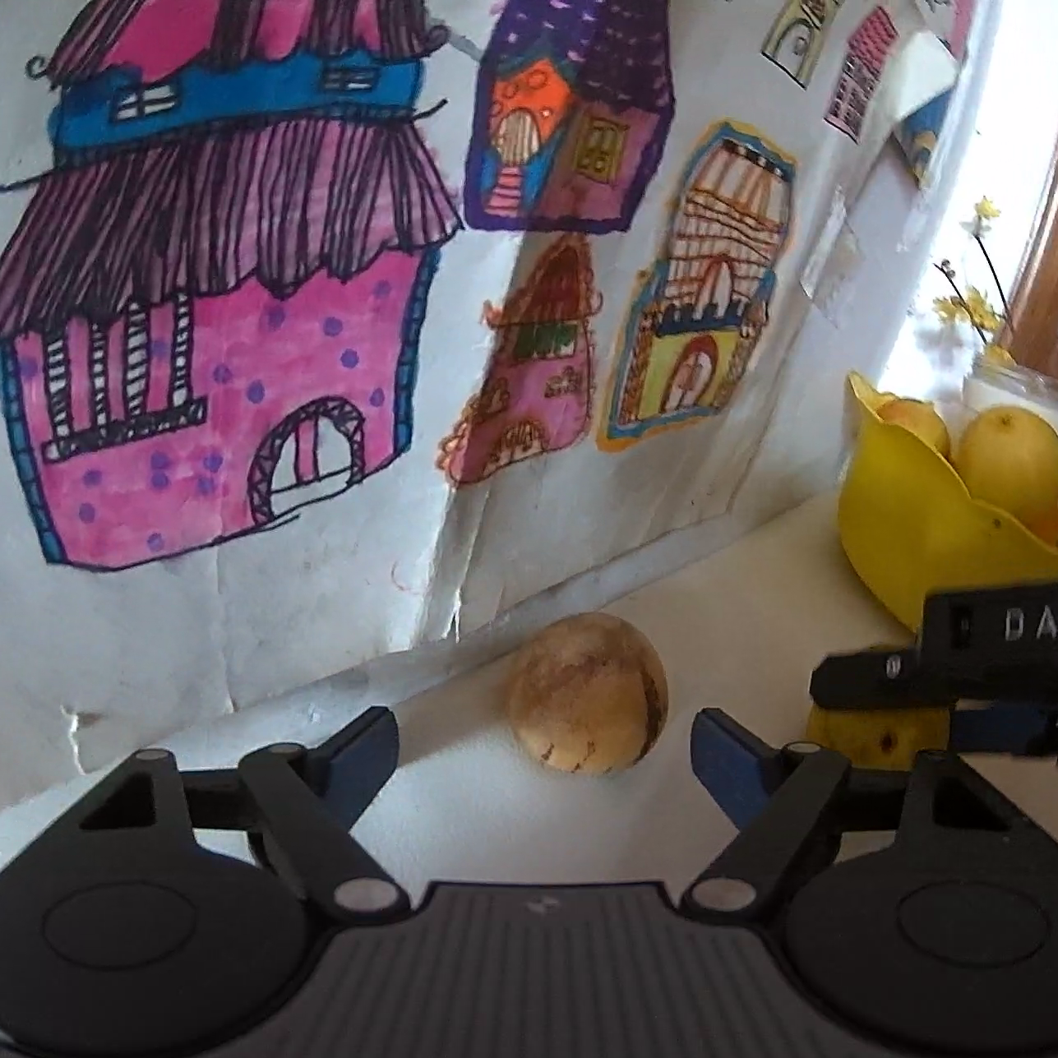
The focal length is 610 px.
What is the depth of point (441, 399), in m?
0.113
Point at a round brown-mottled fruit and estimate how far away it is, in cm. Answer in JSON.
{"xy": [587, 684], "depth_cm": 15.9}
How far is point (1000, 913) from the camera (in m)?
0.045
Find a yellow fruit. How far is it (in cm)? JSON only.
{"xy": [1007, 458], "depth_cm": 19.5}
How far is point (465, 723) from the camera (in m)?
0.177
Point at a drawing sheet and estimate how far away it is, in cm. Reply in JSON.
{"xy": [303, 335], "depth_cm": 8.8}
